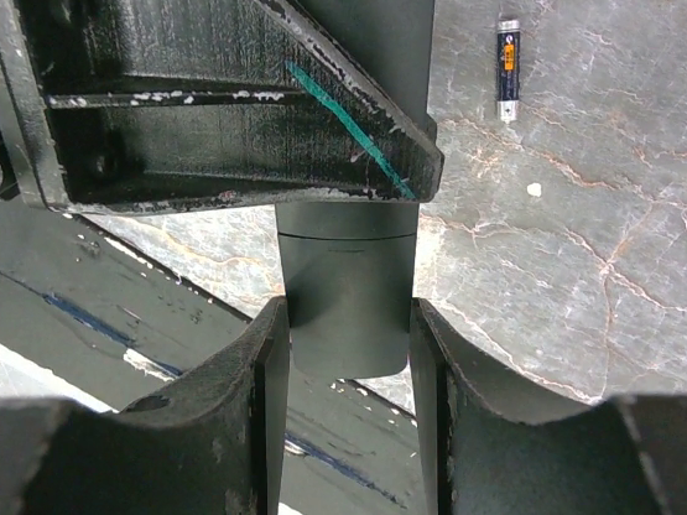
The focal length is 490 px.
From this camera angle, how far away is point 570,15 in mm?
203

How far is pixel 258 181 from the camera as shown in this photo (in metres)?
0.109

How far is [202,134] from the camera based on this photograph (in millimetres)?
104

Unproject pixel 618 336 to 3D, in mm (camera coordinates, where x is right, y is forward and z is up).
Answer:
(147, 254, -42)

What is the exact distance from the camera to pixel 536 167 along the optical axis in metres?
0.229

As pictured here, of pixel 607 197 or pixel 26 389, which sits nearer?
pixel 607 197

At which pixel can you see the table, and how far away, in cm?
(608, 198), 22.9 cm

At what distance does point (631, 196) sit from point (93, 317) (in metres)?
0.313

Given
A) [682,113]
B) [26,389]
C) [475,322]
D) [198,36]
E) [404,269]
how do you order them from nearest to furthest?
[198,36], [404,269], [682,113], [475,322], [26,389]

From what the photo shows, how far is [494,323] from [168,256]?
0.618ft

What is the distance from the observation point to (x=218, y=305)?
0.289m

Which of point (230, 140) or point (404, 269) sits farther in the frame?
point (404, 269)

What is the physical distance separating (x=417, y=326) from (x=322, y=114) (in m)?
0.056

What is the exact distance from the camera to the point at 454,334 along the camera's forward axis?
0.362 ft

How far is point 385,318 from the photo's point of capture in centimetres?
14.4

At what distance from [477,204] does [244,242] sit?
12.7 cm

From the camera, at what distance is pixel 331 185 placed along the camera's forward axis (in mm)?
110

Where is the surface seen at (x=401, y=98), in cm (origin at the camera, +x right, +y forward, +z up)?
(1.3, 10.5, 3.5)
